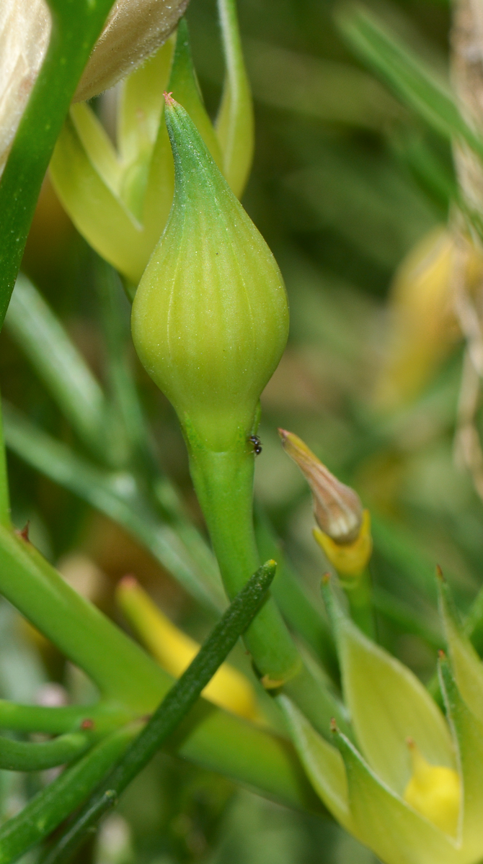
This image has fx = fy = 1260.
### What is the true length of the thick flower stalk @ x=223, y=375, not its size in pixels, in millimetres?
30 mm

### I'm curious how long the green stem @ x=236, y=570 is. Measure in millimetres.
16 mm

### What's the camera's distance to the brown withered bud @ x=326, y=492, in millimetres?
65 mm

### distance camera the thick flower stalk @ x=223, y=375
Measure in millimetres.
60 mm

